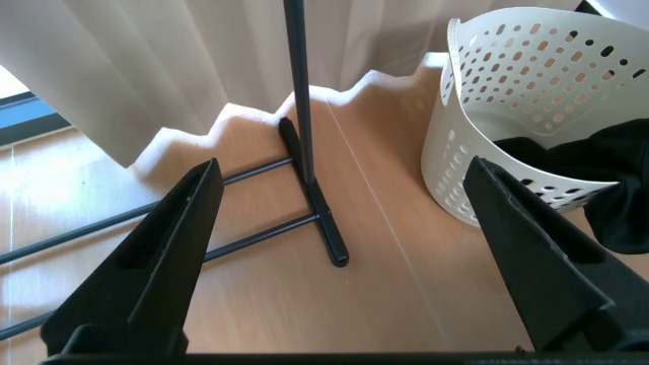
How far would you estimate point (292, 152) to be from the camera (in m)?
0.824

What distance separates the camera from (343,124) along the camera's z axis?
0.893 meters

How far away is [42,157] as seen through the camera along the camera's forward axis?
0.854m

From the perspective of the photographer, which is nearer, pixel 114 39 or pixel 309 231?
pixel 114 39

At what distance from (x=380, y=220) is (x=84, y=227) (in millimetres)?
681

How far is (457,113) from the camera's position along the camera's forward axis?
0.502 m

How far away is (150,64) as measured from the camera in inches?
24.22

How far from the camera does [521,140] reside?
811mm

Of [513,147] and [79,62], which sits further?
[513,147]

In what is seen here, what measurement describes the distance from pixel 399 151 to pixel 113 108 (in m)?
0.658

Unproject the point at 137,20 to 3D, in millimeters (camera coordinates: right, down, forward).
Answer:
(-299, -262, 537)

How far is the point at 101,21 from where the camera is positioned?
0.533 meters

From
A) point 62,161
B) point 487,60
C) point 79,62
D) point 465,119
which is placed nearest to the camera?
point 465,119

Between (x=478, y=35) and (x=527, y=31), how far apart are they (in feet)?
0.365

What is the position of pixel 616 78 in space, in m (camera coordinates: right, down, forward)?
(0.573, -0.199, 0.635)

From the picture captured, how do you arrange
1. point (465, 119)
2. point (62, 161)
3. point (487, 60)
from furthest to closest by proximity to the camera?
point (62, 161)
point (487, 60)
point (465, 119)

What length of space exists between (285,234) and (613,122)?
71.0cm

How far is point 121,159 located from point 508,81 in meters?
0.920

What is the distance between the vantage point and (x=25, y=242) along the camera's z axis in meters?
0.750

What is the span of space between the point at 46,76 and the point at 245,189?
42.4 centimetres

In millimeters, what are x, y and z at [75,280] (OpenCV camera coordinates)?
(-533, 216, 713)

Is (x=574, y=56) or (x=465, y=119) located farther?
(x=574, y=56)

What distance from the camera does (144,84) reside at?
66.9 cm
